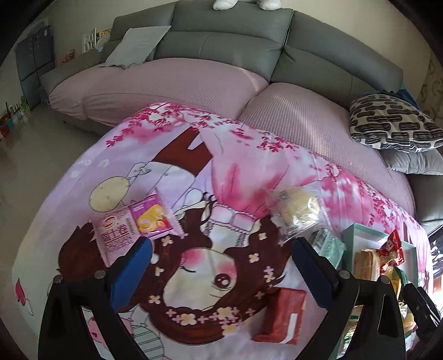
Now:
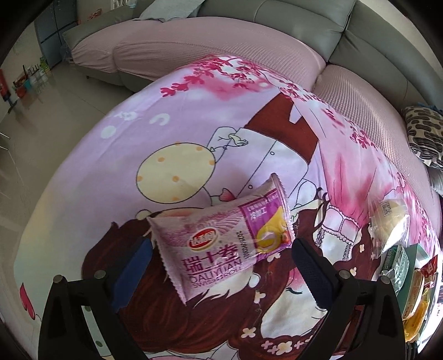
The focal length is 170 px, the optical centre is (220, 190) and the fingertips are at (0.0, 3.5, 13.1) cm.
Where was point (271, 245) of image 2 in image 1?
[148, 227]
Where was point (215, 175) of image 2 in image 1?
[128, 193]
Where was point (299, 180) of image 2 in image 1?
[186, 189]
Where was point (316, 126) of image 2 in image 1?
[215, 146]
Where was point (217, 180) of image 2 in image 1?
[129, 196]
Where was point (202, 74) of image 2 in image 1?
[133, 126]
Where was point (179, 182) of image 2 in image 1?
[109, 199]
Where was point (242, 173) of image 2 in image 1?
[143, 190]
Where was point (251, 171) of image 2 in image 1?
[149, 188]
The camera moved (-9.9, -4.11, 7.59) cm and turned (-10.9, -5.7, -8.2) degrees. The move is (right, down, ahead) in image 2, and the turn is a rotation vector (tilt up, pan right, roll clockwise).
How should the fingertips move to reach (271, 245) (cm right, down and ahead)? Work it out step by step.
Same point in image 1: (148, 227)
Lens distortion: too large to triangulate
Estimated depth ≈ 10.9 cm
Right of the camera ≈ 3.5 cm
Down from the camera ≈ 3.8 cm
Offset = (right, down, depth) - fingertips = (3.5, 3.8, 10.9) - (0.0, 3.5, 13.1) = (3.5, 0.3, -2.2) cm
Is that point where the fingertips would close? maybe
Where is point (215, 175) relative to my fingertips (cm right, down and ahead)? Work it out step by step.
Same point in image 1: (128, 193)
Lens distortion: too large to triangulate
Estimated depth ≈ 14.5 cm
Right of the camera = (x - centre x) * depth / focal length = (215 - 220) * 14.5 / 170 = -0.4 cm
Down from the camera = (y - centre y) * depth / focal length = (175 - 190) * 14.5 / 170 = -1.3 cm
Offset = (right, down, depth) - fingertips = (-0.4, -1.3, 14.5) - (0.0, 3.5, 13.1) = (-0.4, -4.8, 1.4) cm
Is that point where the fingertips would close? no
